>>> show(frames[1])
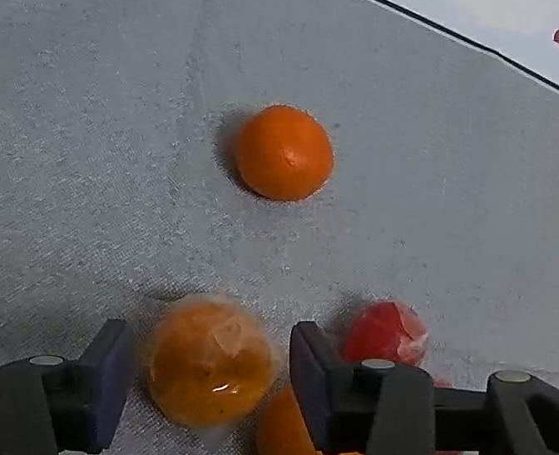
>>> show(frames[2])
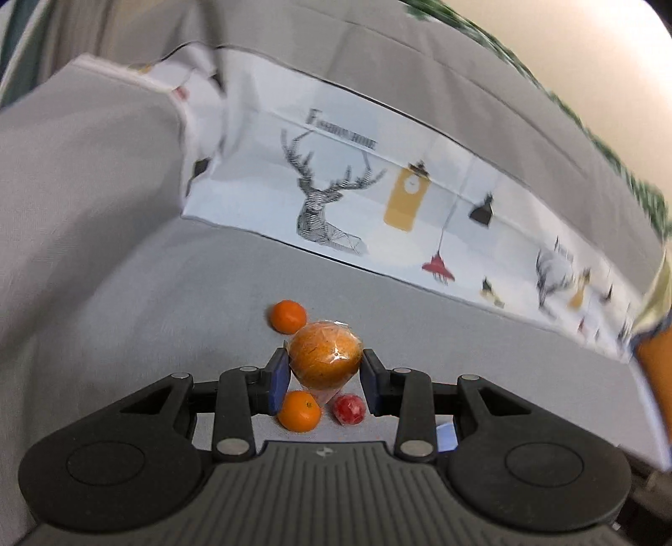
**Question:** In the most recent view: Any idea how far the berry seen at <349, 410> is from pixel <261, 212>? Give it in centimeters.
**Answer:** 32.9 centimetres

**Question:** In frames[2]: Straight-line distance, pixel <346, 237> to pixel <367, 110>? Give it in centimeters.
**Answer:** 22.7 centimetres

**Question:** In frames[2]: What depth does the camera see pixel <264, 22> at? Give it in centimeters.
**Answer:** 37.5 centimetres

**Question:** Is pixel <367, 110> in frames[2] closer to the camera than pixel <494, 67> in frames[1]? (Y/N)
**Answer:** N

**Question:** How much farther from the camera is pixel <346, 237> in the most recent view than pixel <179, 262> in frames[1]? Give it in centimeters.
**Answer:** 30.6 centimetres

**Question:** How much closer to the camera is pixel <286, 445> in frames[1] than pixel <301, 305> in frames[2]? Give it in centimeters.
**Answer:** 16.0 centimetres

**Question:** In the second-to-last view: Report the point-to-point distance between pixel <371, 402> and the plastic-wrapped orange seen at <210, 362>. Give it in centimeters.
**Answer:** 8.1 centimetres

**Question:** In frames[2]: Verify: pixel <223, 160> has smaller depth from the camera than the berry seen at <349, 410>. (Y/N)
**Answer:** N

